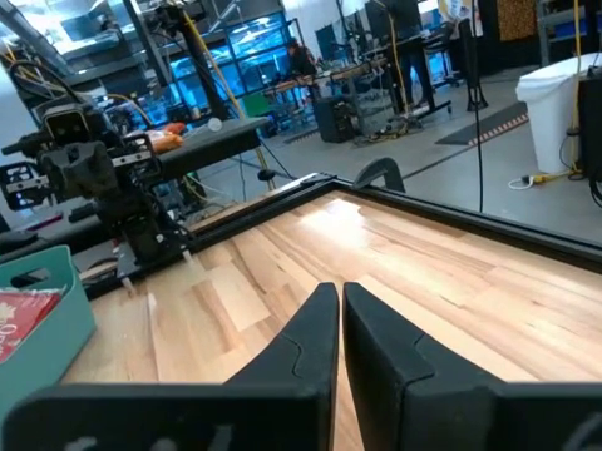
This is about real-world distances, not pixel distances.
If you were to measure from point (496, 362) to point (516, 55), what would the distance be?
18.885 feet

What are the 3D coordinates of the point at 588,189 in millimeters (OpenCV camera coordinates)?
(1469, -182, 2029)

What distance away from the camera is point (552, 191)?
2.142 metres

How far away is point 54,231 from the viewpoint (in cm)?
95.2

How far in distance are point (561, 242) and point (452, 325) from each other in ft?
0.457

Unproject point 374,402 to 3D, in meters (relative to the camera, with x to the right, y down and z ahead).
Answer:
(0.014, 0.033, 0.074)

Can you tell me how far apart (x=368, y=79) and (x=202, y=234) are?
14.136ft

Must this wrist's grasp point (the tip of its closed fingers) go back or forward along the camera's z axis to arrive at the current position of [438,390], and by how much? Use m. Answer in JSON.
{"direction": "back", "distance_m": 0.055}

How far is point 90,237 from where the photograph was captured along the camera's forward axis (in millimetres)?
940

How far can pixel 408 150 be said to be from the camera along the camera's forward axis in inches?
145.69

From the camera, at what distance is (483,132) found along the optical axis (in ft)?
11.434

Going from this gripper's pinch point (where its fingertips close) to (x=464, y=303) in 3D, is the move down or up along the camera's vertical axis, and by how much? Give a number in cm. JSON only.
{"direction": "down", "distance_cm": 5.3}

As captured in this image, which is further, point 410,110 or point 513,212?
point 410,110

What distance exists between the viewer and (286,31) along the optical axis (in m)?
5.101

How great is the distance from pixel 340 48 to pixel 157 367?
16.372ft

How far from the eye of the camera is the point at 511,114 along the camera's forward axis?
369.1 centimetres

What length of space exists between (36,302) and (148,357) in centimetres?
14.9

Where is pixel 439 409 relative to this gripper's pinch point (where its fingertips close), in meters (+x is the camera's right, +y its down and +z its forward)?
(0.005, 0.003, -0.060)

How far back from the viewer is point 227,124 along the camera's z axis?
112.4 cm

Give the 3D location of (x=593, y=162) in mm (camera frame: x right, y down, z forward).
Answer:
(1446, -312, 1962)

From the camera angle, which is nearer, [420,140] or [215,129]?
[215,129]

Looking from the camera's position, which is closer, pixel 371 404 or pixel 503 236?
pixel 371 404

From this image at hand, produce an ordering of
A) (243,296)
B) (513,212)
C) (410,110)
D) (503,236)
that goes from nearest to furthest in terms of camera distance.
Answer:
(503,236) → (243,296) → (513,212) → (410,110)

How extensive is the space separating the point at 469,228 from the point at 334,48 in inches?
197.63

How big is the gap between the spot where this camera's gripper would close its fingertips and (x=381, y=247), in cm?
42.3

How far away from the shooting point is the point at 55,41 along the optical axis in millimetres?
4424

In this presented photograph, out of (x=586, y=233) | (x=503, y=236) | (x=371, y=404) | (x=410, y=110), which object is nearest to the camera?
(x=371, y=404)
